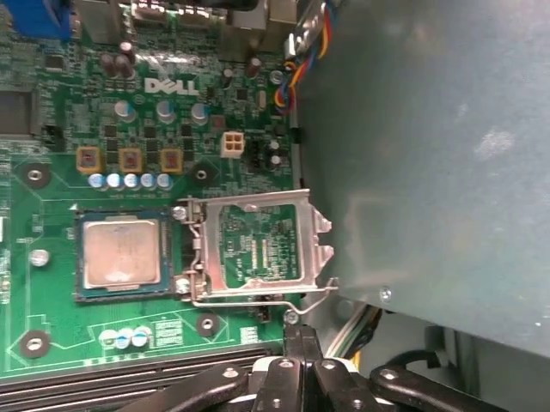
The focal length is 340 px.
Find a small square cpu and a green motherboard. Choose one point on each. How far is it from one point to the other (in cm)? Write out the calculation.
Small square cpu: pixel (123, 252), depth ≈ 15.5 cm
Green motherboard: pixel (70, 225), depth ≈ 15.7 cm
Gap in the image plane ≈ 2.9 cm
Depth gap = 15.7 - 15.5 = 0.2 cm
Total distance = √(gap in the image plane² + depth gap²) = √(2.9² + 0.2²) = 2.9 cm
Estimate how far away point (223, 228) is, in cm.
17.7
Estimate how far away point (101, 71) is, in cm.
16.7
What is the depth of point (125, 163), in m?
0.160
